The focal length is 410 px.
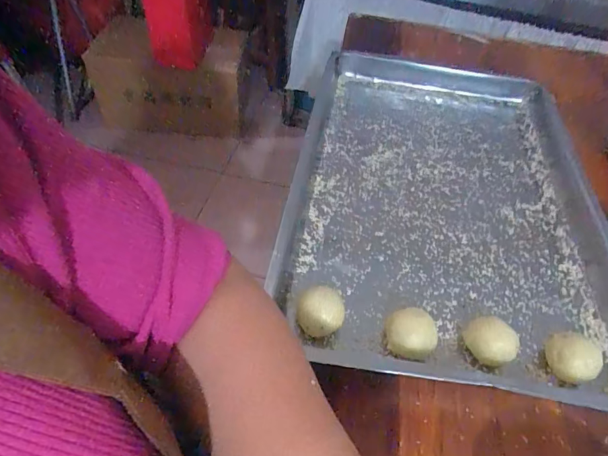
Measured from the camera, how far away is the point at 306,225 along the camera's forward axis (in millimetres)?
510

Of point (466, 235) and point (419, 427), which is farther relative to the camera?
point (466, 235)

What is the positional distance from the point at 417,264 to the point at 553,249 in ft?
0.58

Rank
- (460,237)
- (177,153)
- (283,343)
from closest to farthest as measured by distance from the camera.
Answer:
(283,343) → (177,153) → (460,237)

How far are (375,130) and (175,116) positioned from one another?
333 mm

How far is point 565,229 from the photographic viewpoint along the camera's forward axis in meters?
0.51

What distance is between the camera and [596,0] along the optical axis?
3.320 ft

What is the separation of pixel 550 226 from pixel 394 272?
23.0cm

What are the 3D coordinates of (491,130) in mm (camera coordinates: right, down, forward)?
(318, -165, 671)

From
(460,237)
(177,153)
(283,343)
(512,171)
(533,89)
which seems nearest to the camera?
(283,343)

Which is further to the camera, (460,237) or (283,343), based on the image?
(460,237)

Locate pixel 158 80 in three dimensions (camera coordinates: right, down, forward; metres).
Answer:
(-0.139, -0.142, 0.408)

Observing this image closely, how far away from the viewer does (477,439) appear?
1.191ft

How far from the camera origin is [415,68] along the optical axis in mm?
750

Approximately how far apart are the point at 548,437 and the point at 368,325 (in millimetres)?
192

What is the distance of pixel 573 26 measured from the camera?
1.08 metres

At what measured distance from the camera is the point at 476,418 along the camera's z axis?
1.217 feet

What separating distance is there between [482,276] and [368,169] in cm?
22.2

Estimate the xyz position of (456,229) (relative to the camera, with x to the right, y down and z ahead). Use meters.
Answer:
(0.200, 0.002, 0.525)

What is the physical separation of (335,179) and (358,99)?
8.59 inches

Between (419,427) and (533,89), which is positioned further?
(533,89)

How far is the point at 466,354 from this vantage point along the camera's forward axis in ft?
1.34

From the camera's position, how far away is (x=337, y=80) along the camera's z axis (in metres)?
0.79
